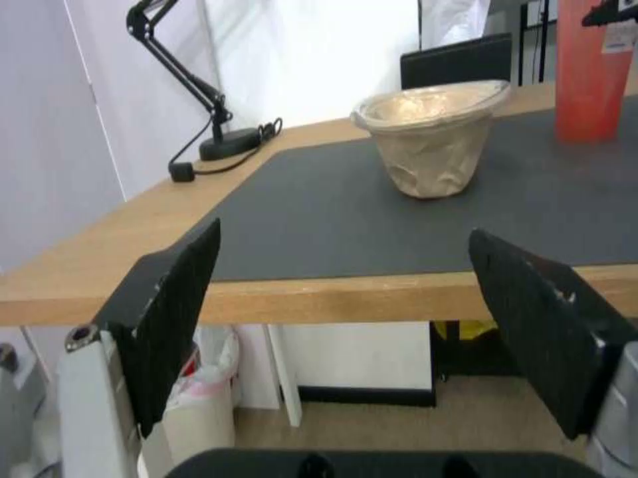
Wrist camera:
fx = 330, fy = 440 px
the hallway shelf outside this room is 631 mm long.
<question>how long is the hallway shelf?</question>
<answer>the hallway shelf is 631 mm long.</answer>
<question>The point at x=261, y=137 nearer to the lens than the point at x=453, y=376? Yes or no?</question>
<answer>yes</answer>
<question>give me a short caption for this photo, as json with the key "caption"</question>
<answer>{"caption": "a robot gripper facing a wooden table with a dark mat on top"}</answer>
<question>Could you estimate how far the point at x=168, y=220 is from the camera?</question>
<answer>about 17.2 inches</answer>
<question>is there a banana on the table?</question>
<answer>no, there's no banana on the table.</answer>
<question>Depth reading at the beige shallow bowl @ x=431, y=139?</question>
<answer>about 10.2 inches</answer>
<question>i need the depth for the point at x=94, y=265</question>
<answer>about 14.5 inches</answer>
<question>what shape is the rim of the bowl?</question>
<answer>the rim of the bowl is round.</answer>
